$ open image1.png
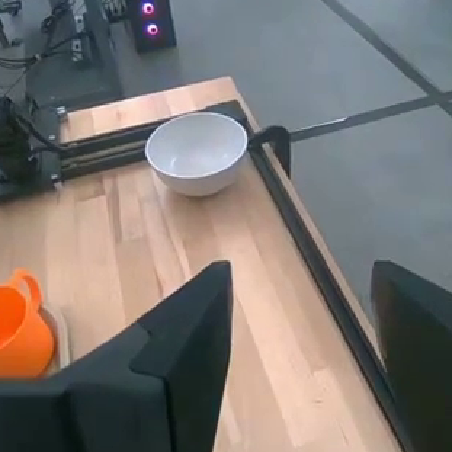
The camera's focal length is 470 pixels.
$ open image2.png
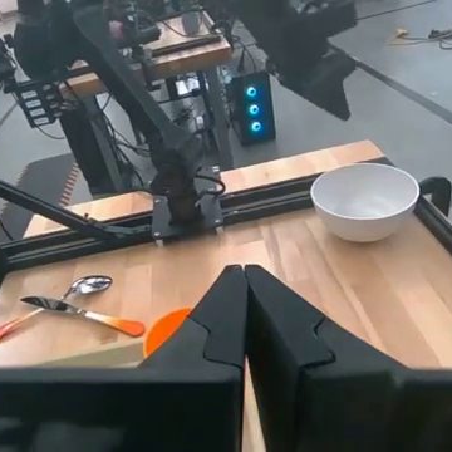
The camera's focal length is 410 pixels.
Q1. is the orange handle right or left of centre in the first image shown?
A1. left

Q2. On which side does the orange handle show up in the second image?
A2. left

